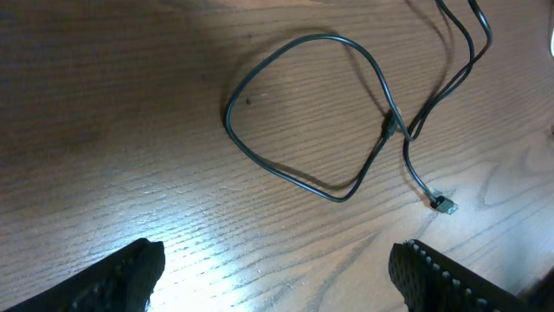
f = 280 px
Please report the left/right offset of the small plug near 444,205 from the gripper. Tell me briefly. My estimate is 158 millimetres right.
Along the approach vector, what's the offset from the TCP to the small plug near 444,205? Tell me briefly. Looks like 148 millimetres.
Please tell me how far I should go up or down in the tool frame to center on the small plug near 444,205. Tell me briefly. Go 87 millimetres down.
